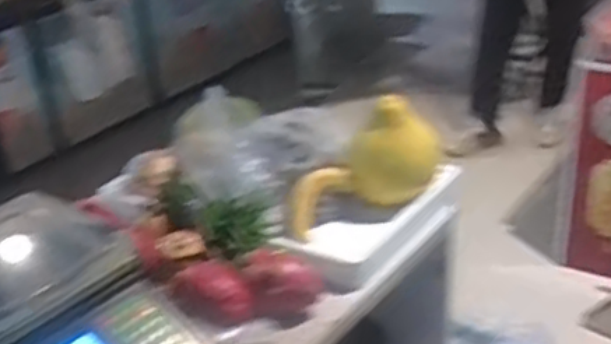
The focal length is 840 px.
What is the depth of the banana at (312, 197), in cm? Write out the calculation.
Edge pixels: (346, 168), (290, 235)
Physical span ~ 14.6 cm
Apparent span = sqrt((346 - 290)**2 + (235 - 168)**2) = 87 px
Distance = focal length * physical span / apparent span = 840 * 14.6 / 87 = 141.0 cm
